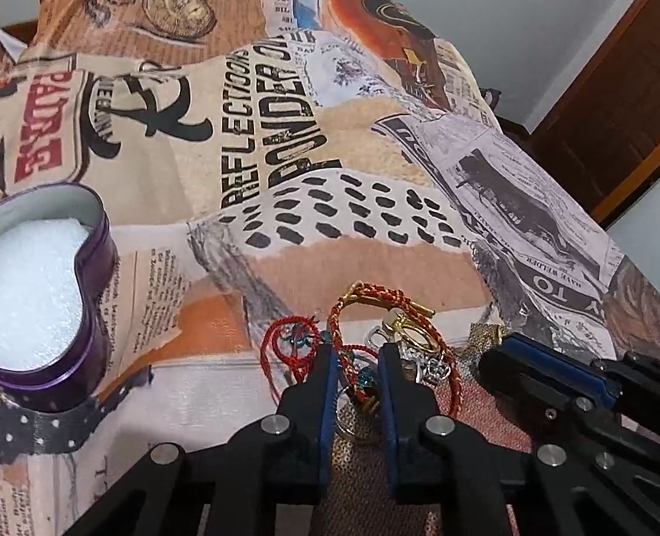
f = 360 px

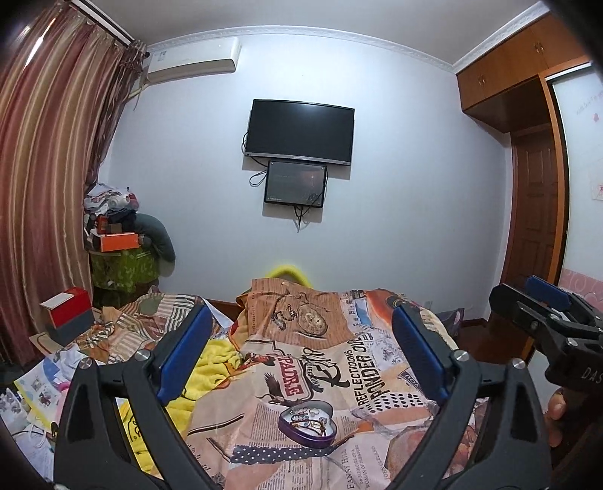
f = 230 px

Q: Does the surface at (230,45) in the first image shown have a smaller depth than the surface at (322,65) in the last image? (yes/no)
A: Yes
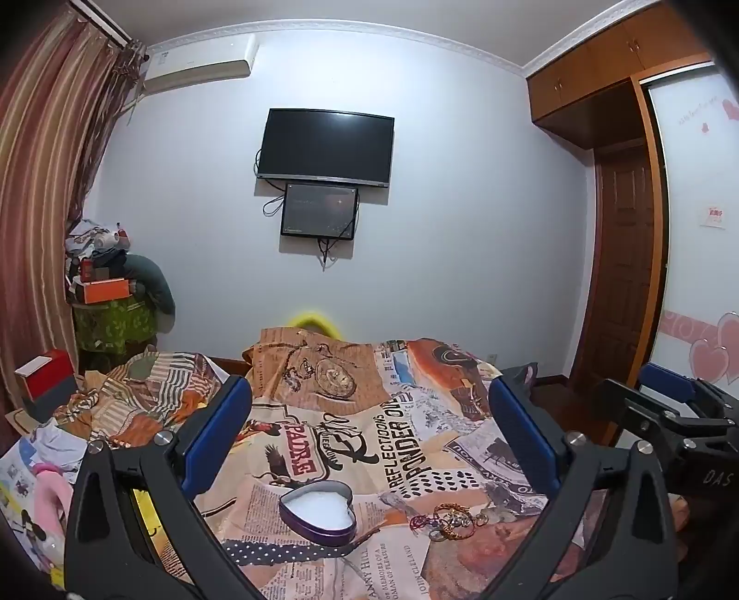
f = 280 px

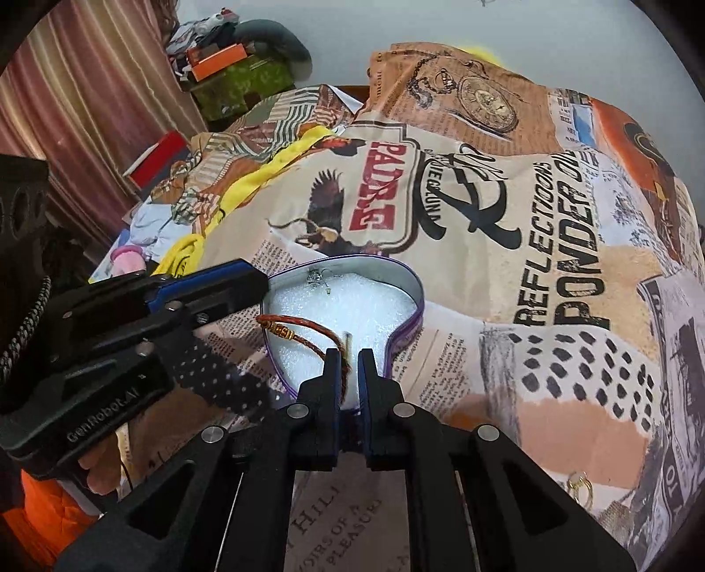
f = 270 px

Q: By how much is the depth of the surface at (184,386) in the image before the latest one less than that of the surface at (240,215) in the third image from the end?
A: 30.0 inches
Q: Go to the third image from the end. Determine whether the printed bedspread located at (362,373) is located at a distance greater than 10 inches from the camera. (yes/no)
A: Yes
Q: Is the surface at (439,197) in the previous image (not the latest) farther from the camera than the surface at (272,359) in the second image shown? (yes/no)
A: Yes
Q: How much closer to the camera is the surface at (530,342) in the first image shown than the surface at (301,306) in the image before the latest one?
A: 57.6 inches
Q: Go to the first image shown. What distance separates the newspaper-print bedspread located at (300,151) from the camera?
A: 8.6 inches
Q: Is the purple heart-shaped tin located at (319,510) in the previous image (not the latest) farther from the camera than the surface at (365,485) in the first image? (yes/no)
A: Yes
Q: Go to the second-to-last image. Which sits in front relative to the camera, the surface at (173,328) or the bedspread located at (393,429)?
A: The bedspread located at (393,429)
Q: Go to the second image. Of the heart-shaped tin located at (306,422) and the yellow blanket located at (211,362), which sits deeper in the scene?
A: The yellow blanket
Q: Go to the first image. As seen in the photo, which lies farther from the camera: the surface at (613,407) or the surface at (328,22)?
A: The surface at (328,22)
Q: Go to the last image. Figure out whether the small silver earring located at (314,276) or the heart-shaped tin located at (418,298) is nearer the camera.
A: The heart-shaped tin
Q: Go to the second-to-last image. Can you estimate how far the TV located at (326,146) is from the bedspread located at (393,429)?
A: 56.0 inches
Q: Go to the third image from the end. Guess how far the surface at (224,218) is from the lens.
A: 63.0 inches
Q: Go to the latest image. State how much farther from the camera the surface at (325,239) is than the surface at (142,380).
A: 6.2 inches
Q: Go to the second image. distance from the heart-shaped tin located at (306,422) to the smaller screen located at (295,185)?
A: 54.4 inches
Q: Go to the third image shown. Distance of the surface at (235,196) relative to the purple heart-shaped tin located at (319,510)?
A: 62.7 inches
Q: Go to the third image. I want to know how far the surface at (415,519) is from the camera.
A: 10.4 inches
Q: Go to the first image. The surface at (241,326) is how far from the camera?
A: 4.9 inches
